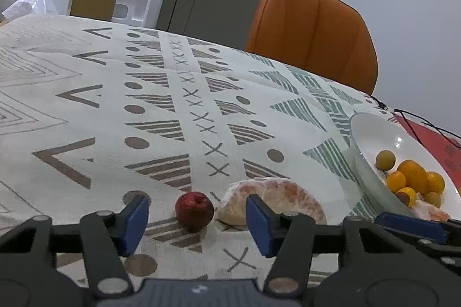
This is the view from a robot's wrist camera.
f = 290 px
> For my depth test, please say which of the red mat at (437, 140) and the bowl is the farther object.
red mat
> For my lab report, what is the width of the small dark red fruit, in cm?
2.4
> Based on this photo, what's the distance between the bowl at (368, 144) and the small dark red fruit at (194, 209), in cm?
27.1
